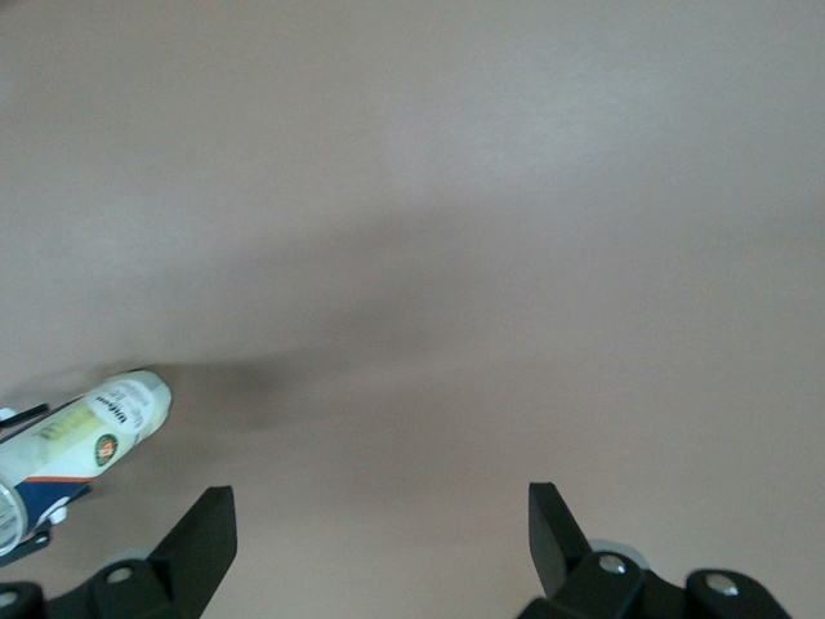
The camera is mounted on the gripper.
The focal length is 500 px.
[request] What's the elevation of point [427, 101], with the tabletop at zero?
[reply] about 0.000 m
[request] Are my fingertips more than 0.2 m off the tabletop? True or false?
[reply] true
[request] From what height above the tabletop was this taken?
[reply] about 0.491 m
